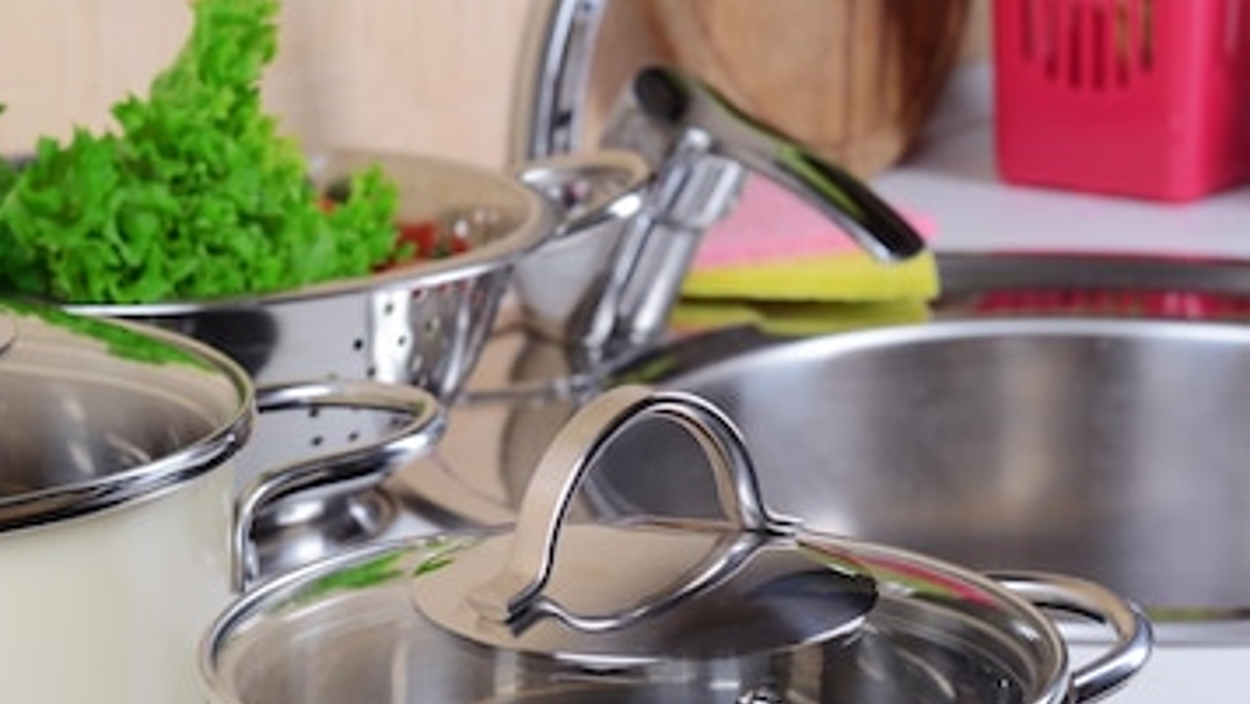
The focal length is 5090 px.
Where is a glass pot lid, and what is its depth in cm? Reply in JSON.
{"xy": [639, 656], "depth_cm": 115.5}
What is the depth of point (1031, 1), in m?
2.347
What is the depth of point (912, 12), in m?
2.445
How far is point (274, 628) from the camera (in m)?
1.210
